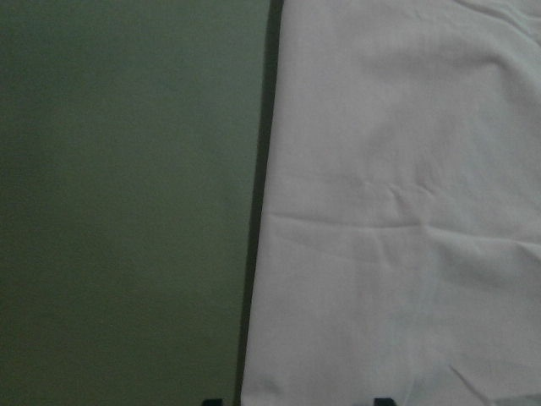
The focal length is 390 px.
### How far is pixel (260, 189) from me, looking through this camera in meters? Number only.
0.176

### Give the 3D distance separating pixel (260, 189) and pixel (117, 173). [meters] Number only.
0.061

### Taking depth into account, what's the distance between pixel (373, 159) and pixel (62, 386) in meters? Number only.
0.162

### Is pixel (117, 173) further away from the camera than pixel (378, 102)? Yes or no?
No.

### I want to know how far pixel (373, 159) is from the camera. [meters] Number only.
0.186

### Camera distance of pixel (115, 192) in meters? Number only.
0.164

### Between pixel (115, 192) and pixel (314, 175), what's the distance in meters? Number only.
0.086

